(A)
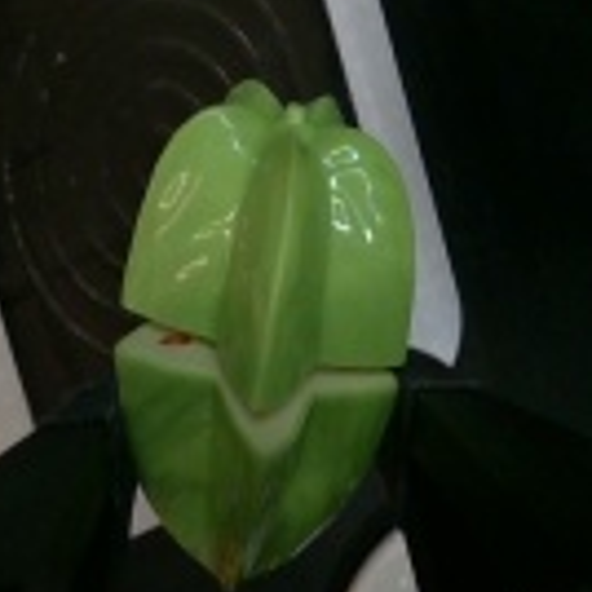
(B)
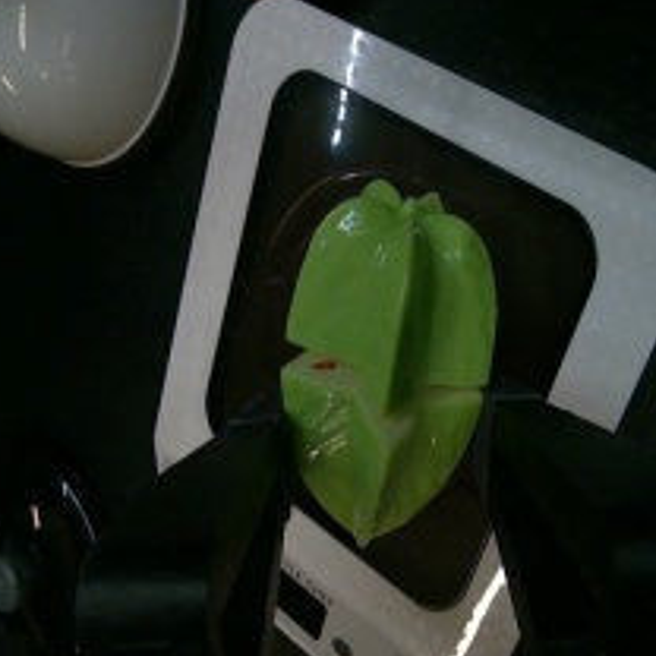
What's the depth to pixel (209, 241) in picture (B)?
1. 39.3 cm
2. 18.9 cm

2. 18.9 cm

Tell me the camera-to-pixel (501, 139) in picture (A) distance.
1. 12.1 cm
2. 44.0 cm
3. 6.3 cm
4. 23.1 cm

4. 23.1 cm

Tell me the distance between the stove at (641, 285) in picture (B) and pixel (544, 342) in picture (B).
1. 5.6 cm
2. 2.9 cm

2. 2.9 cm

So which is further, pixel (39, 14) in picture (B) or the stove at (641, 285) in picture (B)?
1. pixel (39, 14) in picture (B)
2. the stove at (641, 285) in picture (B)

1. pixel (39, 14) in picture (B)

